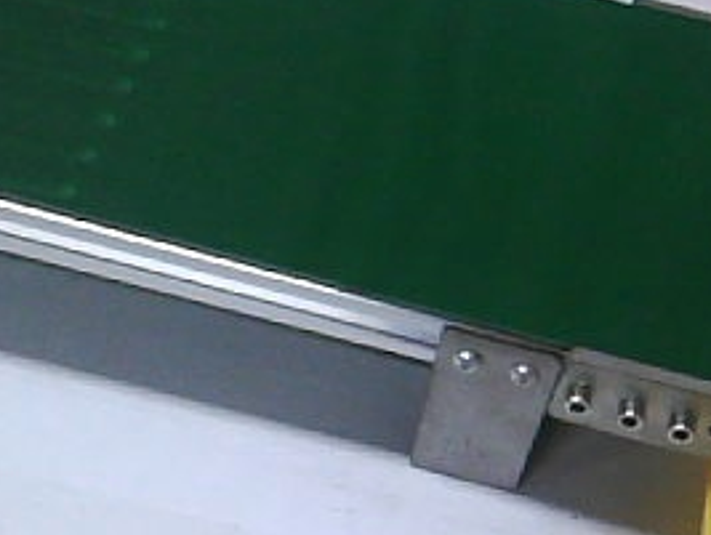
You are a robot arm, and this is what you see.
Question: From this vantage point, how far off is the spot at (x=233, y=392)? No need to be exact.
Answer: Approximately 16 inches.

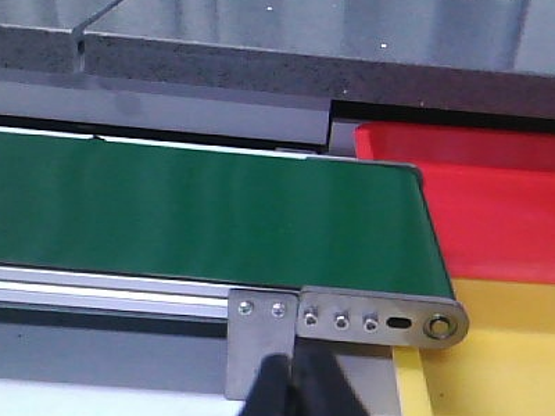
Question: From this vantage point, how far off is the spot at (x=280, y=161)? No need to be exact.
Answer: Approximately 18 inches.

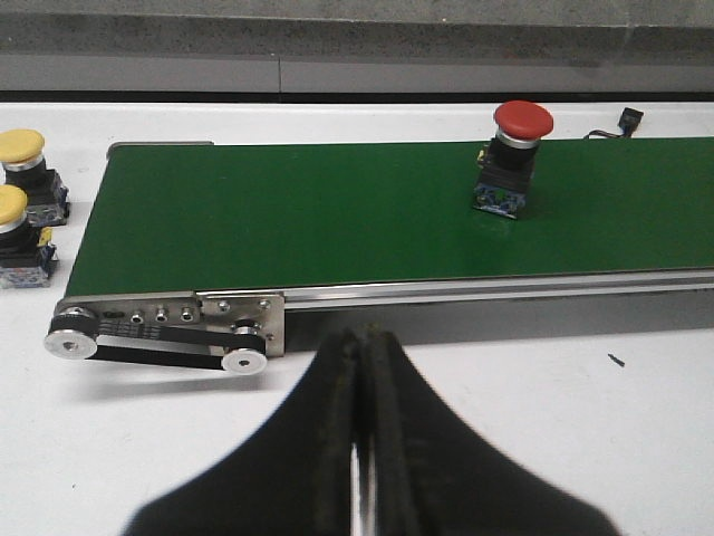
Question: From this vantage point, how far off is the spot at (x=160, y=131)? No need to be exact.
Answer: Approximately 22 inches.

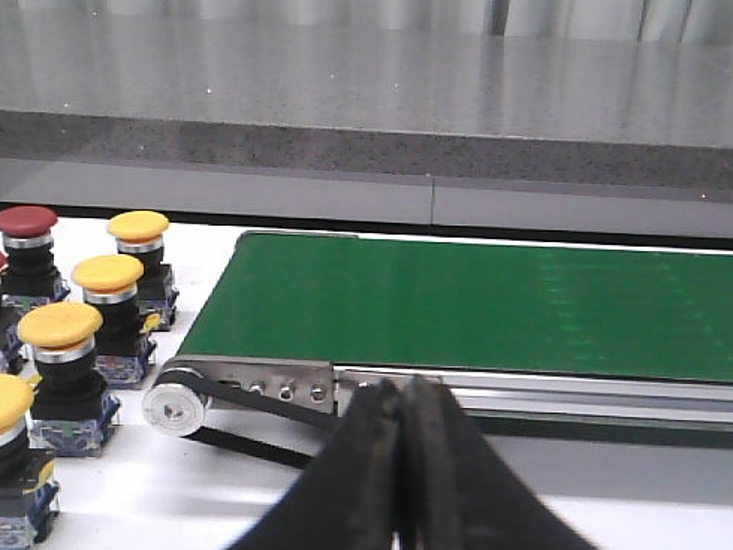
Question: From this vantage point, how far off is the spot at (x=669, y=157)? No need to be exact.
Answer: Approximately 25 inches.

